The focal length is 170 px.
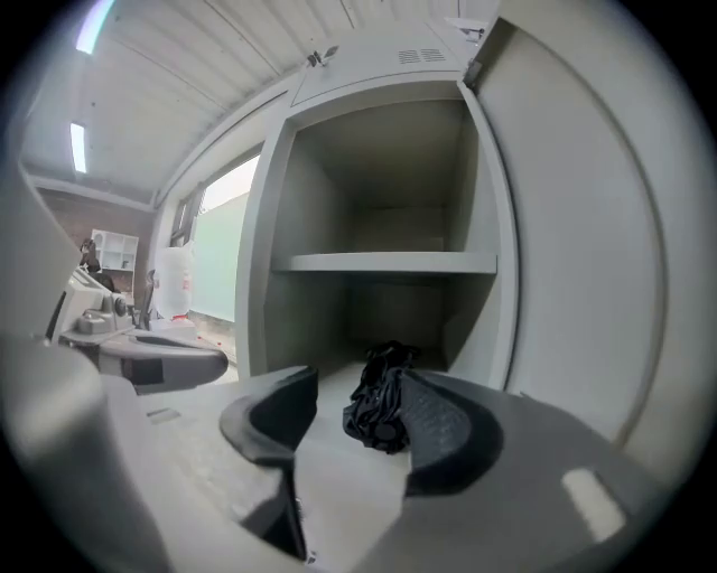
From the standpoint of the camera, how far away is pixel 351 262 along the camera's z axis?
0.199 m

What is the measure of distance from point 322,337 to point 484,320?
322 millimetres

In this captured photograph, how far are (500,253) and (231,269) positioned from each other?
5.841 ft

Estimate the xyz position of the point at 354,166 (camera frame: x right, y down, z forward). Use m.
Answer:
(-0.010, -0.249, 0.310)

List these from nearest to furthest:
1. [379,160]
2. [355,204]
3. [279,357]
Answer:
[279,357] → [379,160] → [355,204]

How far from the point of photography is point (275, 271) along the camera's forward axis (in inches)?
9.15

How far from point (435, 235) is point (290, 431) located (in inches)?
21.62

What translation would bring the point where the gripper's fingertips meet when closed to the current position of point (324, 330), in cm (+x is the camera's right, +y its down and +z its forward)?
(-7.5, 5.4, 27.8)

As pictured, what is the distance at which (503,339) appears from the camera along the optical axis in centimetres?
9.6

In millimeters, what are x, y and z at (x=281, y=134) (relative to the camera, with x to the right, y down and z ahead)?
(-112, -218, 183)

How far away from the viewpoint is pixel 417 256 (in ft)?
0.580

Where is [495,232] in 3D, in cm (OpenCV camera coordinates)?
(14.5, -5.6, 14.6)

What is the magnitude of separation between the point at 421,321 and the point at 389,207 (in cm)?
37.8

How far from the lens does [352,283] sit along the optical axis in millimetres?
543

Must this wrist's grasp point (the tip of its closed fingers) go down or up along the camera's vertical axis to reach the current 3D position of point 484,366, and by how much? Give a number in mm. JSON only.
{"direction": "down", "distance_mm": 38}

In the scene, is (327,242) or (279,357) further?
(327,242)

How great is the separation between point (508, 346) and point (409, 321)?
420mm

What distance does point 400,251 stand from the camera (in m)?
0.517

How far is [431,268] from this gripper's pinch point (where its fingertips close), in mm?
128

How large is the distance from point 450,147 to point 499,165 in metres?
0.212

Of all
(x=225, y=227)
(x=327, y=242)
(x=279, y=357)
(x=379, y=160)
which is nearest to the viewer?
(x=279, y=357)

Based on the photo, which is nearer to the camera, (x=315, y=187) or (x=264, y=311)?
(x=264, y=311)

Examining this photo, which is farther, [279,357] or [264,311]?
[279,357]

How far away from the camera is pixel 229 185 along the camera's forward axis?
151.2 cm

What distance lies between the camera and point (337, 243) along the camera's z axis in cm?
42.2

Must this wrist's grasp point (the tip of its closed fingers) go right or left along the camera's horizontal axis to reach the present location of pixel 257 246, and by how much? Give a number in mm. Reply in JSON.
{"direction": "left", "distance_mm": 114}

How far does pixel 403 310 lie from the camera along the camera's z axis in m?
0.511
